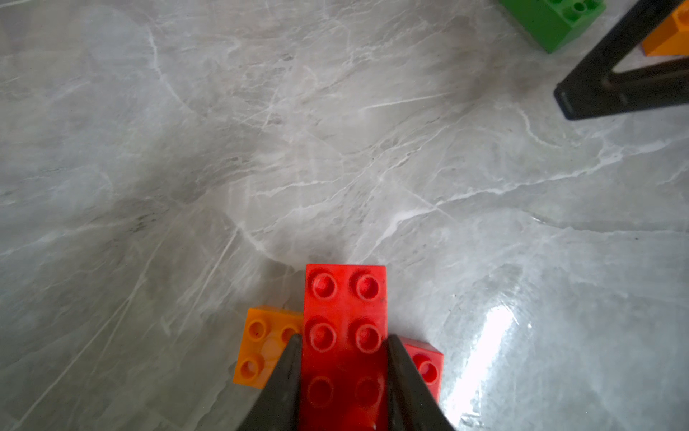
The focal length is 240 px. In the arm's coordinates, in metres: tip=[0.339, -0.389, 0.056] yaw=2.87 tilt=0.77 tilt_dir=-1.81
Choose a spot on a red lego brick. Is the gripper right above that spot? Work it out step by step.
Red lego brick: at (343, 401)
Going straight down, the gripper lands at: (343, 349)
Gap right in the image ≈ 0.000 m
Gap up in the image ≈ -0.012 m
Image right, in the arm's axes = (cos(yaw), sin(yaw)) = (cos(2.87), sin(2.87)) = (-0.963, 0.268)
Image up, in the arm's axes = (-sin(yaw), cos(yaw)) = (-0.268, -0.963)
Move = gap right × image right + gap up × image up = 0.000 × (-0.963, 0.268) + (-0.012) × (-0.268, -0.963) = (0.003, 0.012) m
Goal = tip + move = (0.339, -0.389) + (0.003, 0.012) = (0.342, -0.377) m
Length of the move = √(0.003² + 0.012²) = 0.012 m
Lined up (within 0.02 m)? 0.012 < 0.02, so yes
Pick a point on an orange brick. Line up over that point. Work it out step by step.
Orange brick: at (271, 325)
Going straight down, the gripper lands at: (343, 349)
Gap right in the image ≈ -0.037 m
Gap up in the image ≈ 0.005 m
Image right, in the arm's axes = (cos(yaw), sin(yaw)) = (cos(2.87), sin(2.87)) = (-0.963, 0.268)
Image up, in the arm's axes = (-sin(yaw), cos(yaw)) = (-0.268, -0.963)
Move = gap right × image right + gap up × image up = -0.037 × (-0.963, 0.268) + 0.005 × (-0.268, -0.963) = (0.034, -0.015) m
Goal = tip + move = (0.339, -0.389) + (0.034, -0.015) = (0.373, -0.404) m
Length of the move = √(0.034² + (-0.015)²) = 0.037 m
Lined up to begin with (within 0.02 m)? 0.037 ≥ 0.02, so no
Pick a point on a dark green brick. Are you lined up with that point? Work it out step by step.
Dark green brick: at (556, 21)
Going straight down, the gripper lands at: (343, 349)
Gap right in the image ≈ 0.147 m
Gap up in the image ≈ 0.185 m
Image right, in the arm's axes = (cos(yaw), sin(yaw)) = (cos(2.87), sin(2.87)) = (-0.963, 0.268)
Image up, in the arm's axes = (-sin(yaw), cos(yaw)) = (-0.268, -0.963)
Move = gap right × image right + gap up × image up = 0.147 × (-0.963, 0.268) + 0.185 × (-0.268, -0.963) = (-0.191, -0.139) m
Goal = tip + move = (0.339, -0.389) + (-0.191, -0.139) = (0.148, -0.528) m
Length of the move = √((-0.191)² + (-0.139)²) = 0.236 m
Lined up (within 0.02 m)? 0.236 ≥ 0.02, so no
